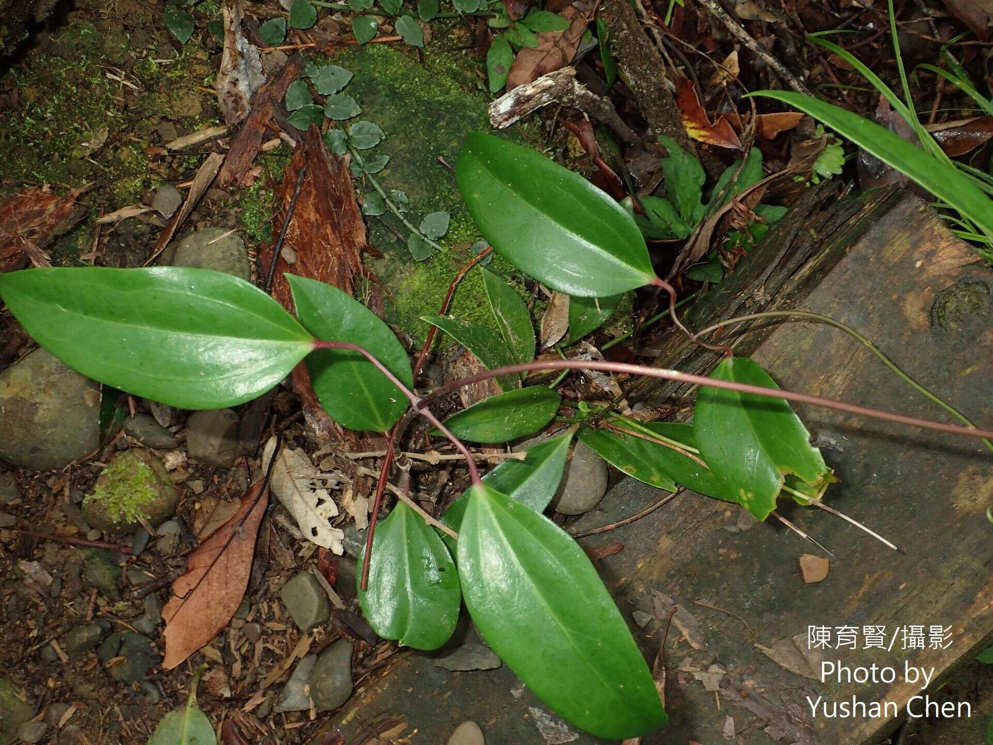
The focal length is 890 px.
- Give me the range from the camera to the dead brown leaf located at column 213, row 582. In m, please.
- It's roughly 0.38m from the lens.
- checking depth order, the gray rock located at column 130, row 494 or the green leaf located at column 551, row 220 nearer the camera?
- the green leaf
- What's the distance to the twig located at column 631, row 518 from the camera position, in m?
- It's 0.37m away.
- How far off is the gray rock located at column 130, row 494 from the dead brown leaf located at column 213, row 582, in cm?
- Looks like 5cm.
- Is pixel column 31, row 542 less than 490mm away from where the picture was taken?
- yes
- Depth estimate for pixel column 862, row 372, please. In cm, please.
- About 36cm from the camera.
